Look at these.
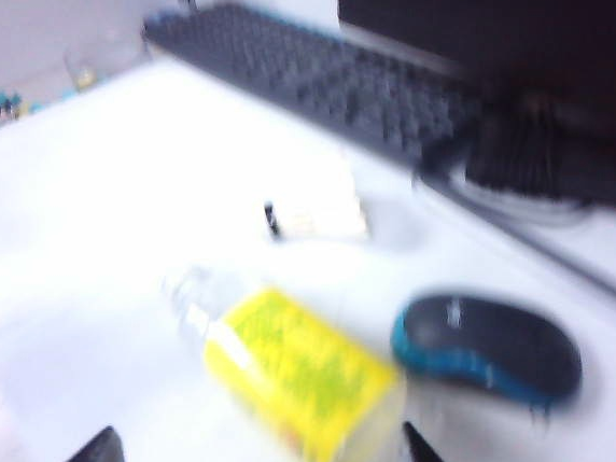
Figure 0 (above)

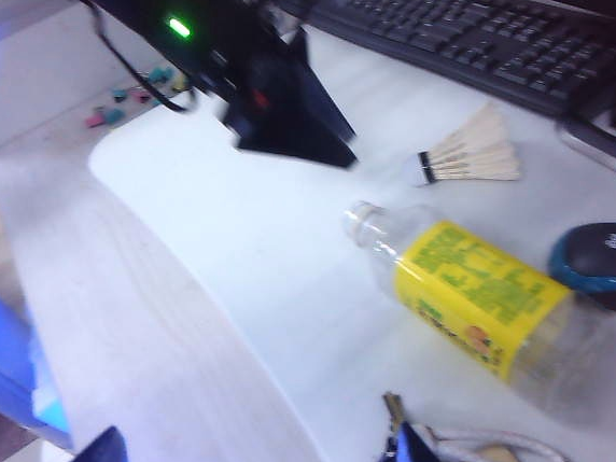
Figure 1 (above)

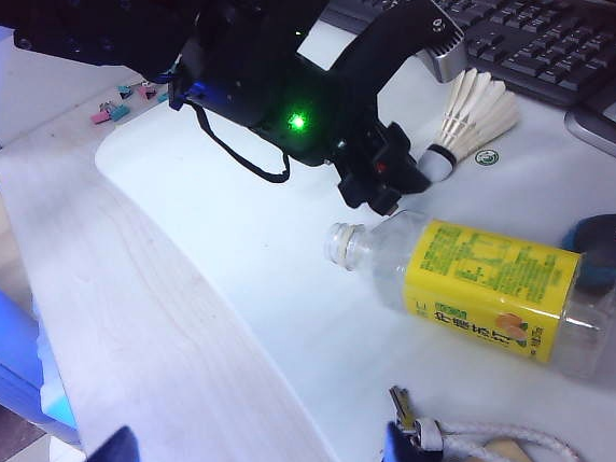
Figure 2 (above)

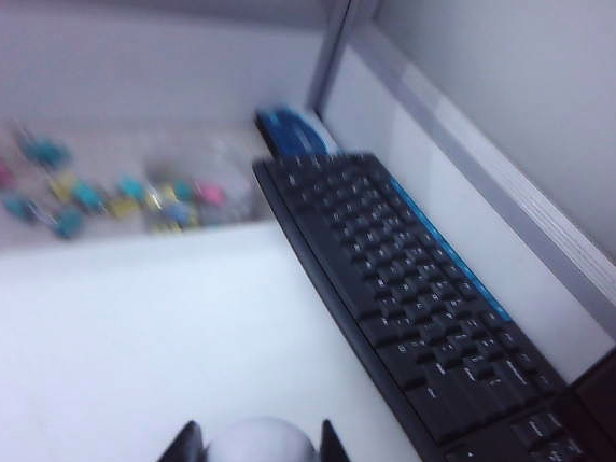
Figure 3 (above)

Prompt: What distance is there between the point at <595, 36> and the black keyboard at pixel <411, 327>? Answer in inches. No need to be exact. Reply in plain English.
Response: The straight-line distance between the point at <595, 36> and the black keyboard at pixel <411, 327> is 9 in.

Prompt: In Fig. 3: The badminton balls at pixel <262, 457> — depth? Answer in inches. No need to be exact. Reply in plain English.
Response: In camera coordinates, the badminton balls at pixel <262, 457> have a depth of 4 in.

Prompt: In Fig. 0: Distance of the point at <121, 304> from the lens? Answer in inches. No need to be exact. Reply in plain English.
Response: Seen from the camera, the point at <121, 304> lies at a depth of 13 in.

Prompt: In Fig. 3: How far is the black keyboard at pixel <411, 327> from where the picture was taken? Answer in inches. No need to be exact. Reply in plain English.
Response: In camera coordinates, the black keyboard at pixel <411, 327> has a depth of 14 in.

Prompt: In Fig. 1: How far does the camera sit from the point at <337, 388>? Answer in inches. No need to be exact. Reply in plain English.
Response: The distance from the camera to the point at <337, 388> is 12 in.

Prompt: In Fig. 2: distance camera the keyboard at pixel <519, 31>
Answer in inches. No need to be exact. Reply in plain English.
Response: In camera coordinates, the keyboard at pixel <519, 31> has a depth of 18 in.

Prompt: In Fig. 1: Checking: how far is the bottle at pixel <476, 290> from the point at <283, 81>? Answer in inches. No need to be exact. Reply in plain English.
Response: The bottle at pixel <476, 290> and the point at <283, 81> are 6 in apart.

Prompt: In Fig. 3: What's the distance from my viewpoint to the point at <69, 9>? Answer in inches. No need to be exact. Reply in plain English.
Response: Along the camera's viewing axis, the point at <69, 9> is 17 in out.

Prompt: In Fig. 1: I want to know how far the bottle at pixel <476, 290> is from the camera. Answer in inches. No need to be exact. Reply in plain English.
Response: Measured from the camera, the bottle at pixel <476, 290> is 11 in away.

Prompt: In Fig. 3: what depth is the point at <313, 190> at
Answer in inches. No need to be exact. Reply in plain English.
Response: The point at <313, 190> has a depth from the camera of 18 in.

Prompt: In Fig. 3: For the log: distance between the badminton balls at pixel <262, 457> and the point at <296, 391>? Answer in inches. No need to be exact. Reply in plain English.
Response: Straight-line distance, the badminton balls at pixel <262, 457> to the point at <296, 391>: 10 in.

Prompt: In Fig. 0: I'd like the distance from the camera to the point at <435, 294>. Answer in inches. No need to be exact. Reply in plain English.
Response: Relative to the camera, the point at <435, 294> sits at a depth of 11 in.

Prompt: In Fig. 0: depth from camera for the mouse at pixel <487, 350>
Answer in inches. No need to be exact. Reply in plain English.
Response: Measured from the camera, the mouse at pixel <487, 350> is 10 in away.

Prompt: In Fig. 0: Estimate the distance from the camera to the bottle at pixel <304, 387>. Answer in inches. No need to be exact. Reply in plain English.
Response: The scene depth at the bottle at pixel <304, 387> is 8 in.

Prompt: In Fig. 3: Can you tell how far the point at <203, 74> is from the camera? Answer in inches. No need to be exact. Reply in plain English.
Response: The point at <203, 74> appears at a camera distance of 21 in.

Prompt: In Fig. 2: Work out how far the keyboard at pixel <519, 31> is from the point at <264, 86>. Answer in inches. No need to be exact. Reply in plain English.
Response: A straight line from the keyboard at pixel <519, 31> to the point at <264, 86> would be 13 in long.

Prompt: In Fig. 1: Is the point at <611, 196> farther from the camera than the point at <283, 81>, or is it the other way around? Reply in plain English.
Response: As for the point at <611, 196> and the point at <283, 81>, the farther away is the point at <611, 196>.

